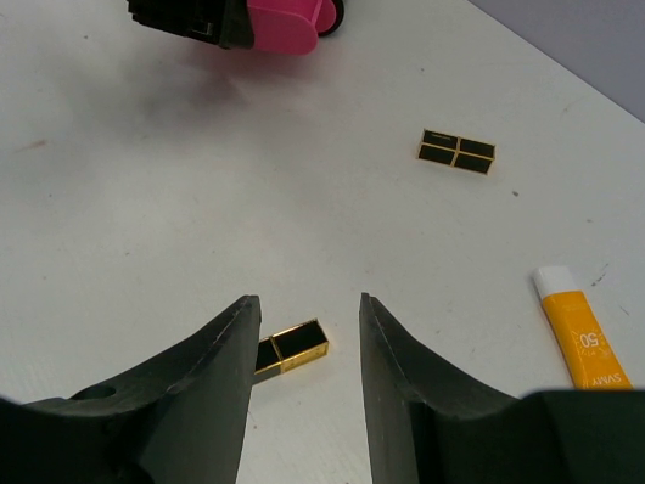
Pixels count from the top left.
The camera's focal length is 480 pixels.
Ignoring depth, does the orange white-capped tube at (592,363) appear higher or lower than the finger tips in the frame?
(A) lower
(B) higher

(A)

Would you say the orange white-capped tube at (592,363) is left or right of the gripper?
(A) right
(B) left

(A)

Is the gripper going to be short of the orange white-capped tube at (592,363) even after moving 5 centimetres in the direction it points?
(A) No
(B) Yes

(B)

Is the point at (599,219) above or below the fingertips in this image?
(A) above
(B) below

(A)

